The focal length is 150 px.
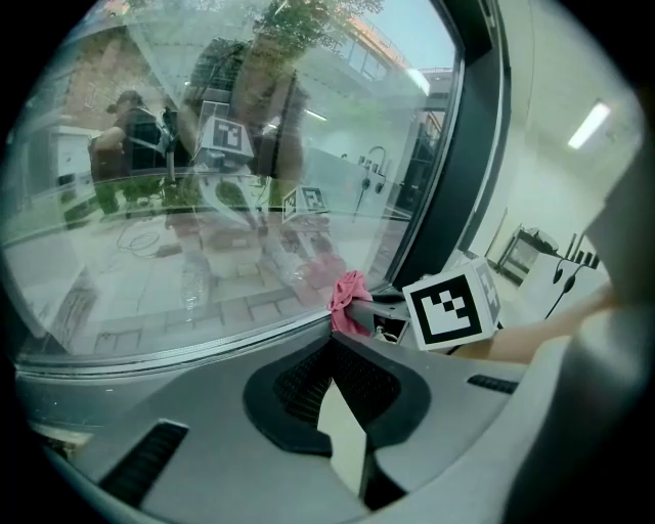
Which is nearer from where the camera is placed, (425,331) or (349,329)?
(425,331)

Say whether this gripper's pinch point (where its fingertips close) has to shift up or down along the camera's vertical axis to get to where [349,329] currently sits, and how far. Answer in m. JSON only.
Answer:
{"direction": "down", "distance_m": 0.062}

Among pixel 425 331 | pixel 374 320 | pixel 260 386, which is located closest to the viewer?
pixel 260 386

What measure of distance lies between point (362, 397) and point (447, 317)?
89 millimetres

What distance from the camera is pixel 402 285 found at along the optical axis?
421mm

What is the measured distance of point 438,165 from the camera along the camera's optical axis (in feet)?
0.96

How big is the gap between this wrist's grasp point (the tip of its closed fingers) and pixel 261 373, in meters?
0.07

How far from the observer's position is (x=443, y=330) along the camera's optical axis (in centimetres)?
10.3

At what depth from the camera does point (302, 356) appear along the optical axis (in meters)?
0.07

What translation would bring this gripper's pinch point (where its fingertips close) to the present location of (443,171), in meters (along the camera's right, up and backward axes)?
(0.265, 0.261, -0.179)

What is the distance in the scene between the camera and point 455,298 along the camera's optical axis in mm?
99

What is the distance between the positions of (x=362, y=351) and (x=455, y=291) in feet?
0.29

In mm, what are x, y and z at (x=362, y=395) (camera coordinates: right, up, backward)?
(19, -78, -70)

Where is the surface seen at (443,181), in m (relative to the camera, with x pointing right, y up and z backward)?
(0.273, 0.184, -0.296)

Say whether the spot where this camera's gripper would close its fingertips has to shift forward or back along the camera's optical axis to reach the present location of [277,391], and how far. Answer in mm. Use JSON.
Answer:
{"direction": "back", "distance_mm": 59}

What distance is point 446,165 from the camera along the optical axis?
0.28m

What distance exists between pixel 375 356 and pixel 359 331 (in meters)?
0.18

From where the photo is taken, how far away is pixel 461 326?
93 mm

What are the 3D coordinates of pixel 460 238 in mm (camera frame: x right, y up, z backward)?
(317, 47, -307)

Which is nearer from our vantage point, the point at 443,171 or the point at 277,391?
the point at 277,391

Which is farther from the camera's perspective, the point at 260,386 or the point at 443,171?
the point at 443,171

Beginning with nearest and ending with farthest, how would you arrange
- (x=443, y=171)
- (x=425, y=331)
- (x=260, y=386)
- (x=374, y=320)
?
1. (x=260, y=386)
2. (x=425, y=331)
3. (x=374, y=320)
4. (x=443, y=171)

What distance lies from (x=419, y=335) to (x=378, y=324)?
7.0cm

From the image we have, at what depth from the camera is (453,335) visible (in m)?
0.10

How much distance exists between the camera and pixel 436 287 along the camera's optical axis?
113 mm
